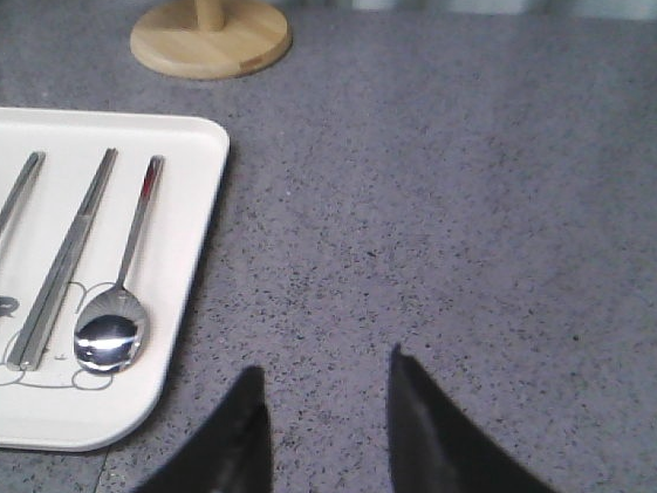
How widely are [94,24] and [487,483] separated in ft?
2.021

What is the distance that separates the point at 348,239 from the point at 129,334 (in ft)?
0.480

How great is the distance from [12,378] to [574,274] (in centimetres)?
32.3

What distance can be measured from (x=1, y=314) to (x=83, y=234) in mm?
68

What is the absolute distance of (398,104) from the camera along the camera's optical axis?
1.605ft

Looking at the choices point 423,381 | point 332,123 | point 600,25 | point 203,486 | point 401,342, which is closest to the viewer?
point 203,486

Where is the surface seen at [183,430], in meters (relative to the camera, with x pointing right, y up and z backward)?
(-0.070, -0.089, -0.279)

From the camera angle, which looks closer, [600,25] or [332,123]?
[332,123]

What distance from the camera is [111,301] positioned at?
315 millimetres

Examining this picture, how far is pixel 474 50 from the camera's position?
0.559 m

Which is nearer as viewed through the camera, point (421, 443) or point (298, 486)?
point (421, 443)

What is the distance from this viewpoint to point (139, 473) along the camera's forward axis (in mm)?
263

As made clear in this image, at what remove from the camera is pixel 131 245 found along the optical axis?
35.7 centimetres

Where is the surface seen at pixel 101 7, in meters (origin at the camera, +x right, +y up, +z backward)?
(-0.237, 0.249, -0.602)

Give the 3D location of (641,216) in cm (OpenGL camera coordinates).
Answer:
(21.2, 2.1, -39.8)

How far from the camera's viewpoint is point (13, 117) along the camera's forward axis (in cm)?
44.4

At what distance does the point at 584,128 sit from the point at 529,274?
0.592ft

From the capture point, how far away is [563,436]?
28.3cm

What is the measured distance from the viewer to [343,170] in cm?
42.5

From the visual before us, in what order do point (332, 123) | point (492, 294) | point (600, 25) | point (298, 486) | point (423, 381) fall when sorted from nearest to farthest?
1. point (423, 381)
2. point (298, 486)
3. point (492, 294)
4. point (332, 123)
5. point (600, 25)

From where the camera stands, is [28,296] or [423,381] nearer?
[423,381]

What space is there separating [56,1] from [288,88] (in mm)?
298

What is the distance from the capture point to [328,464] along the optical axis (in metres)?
0.270
